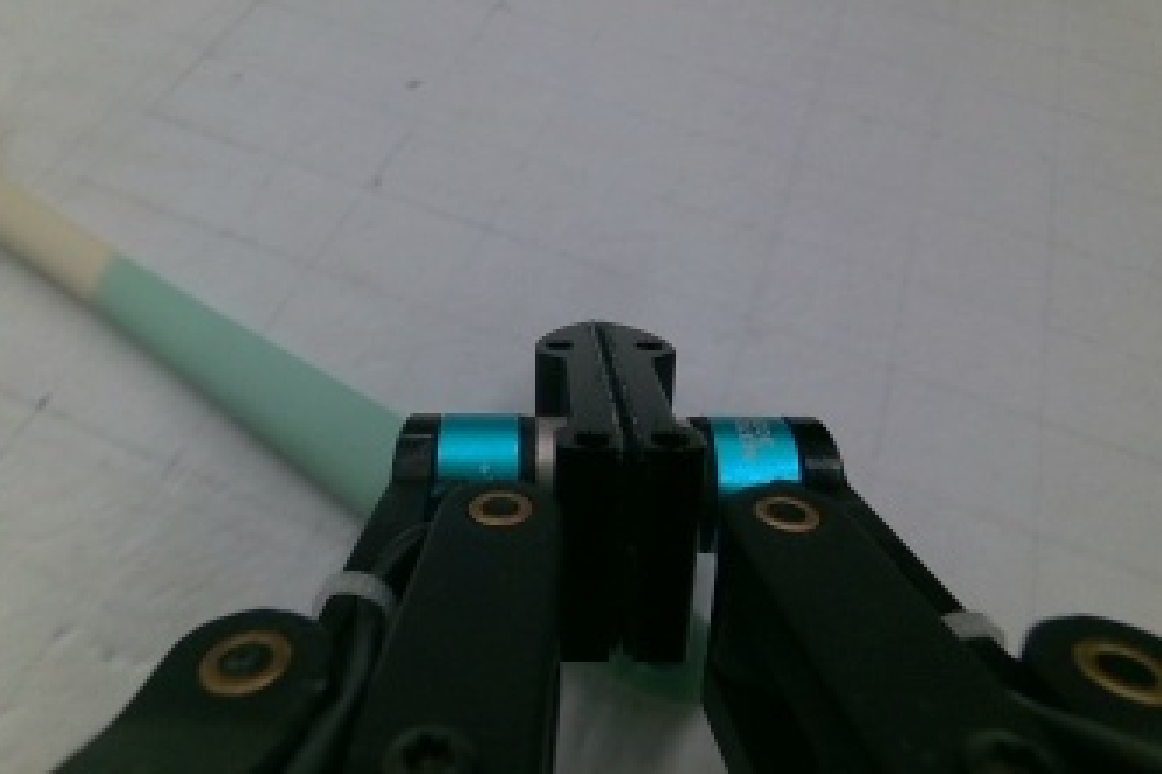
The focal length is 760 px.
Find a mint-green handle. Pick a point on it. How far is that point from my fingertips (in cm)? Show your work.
Where the fingertips would meet: at (594, 397), depth ≈ 11.2 cm
Mint-green handle: at (327, 429), depth ≈ 10.8 cm
Forward = object depth - fingertip depth = 10.8 - 11.2 = -0.4 cm
Right of the fingertips ≈ -3.8 cm
Down from the fingertips ≈ 0.4 cm
Distance = √(forward² + right² + down²) = √((-0.4)² + (-3.8)² + 0.4²) = 3.8 cm
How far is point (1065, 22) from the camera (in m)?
0.170
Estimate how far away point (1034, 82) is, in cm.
15.9
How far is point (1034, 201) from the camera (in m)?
0.141
